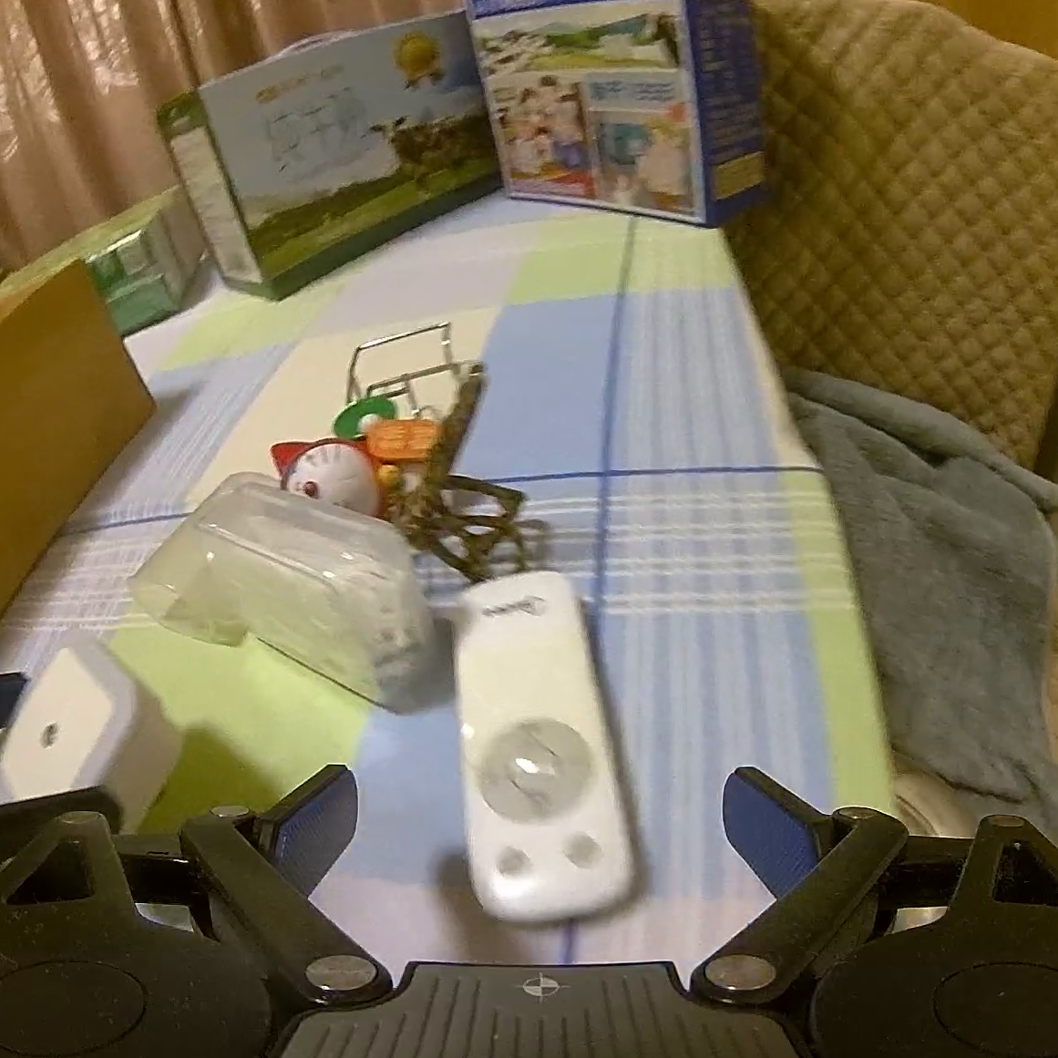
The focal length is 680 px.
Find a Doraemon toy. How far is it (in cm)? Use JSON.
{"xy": [333, 476], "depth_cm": 25.1}
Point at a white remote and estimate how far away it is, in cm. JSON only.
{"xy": [538, 740], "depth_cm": 18.9}
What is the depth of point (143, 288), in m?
0.502
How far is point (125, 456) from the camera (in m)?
0.381
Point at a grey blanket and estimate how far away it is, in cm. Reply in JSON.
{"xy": [952, 567], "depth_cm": 51.4}
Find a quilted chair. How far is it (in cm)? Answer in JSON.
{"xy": [925, 202], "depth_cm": 47.0}
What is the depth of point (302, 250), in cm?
48.1
